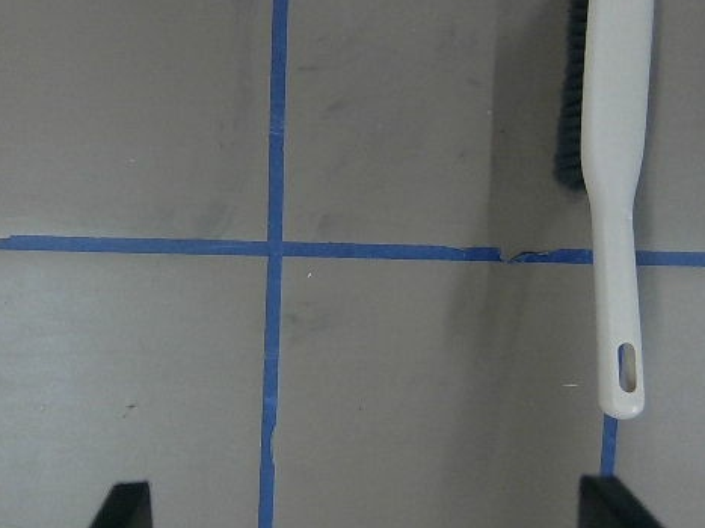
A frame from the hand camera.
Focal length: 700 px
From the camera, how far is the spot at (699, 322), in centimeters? Around 50.3cm.
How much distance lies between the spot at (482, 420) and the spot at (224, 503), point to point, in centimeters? Around 18.8cm.
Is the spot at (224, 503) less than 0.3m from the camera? No
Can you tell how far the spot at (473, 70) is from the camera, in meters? I'd say 0.467m.
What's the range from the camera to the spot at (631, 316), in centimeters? It's about 41.9cm away.
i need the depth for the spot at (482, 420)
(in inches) The camera is 19.5in from the spot at (482, 420).
